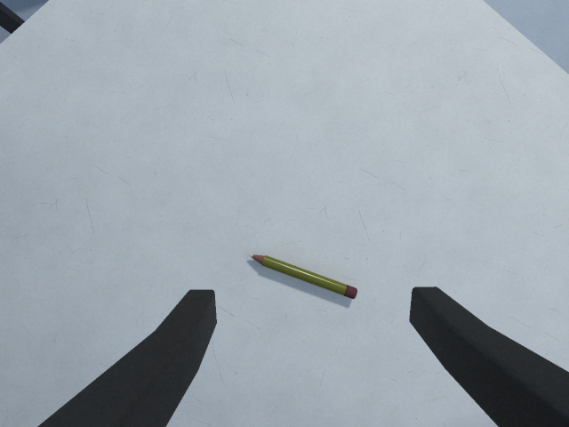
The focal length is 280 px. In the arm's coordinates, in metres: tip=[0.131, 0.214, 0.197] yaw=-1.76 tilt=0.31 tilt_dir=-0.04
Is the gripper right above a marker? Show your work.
Marker: at (306, 276)
Where the gripper would land: (302, 259)
Error right in the image ≈ 0.003 m
Error up in the image ≈ -0.017 m
Image right, in the arm's axes = (cos(yaw), sin(yaw)) = (cos(-1.76), sin(-1.76)) = (-0.188, -0.982)
Image up, in the arm's axes = (-sin(yaw), cos(yaw)) = (0.982, -0.188)
Move = error right · image right + error up · image up = 0.003 · (-0.188, -0.982) + (-0.017) · (0.982, -0.188) = (-0.017, 0.000) m
New position = tip + move = (0.131, 0.214) + (-0.017, 0.000) = (0.114, 0.214) m
Distance to move = √((-0.017)² + 0.000²) = 0.017 m
Lined up (within 0.02 m)? 0.017 < 0.02, so yes
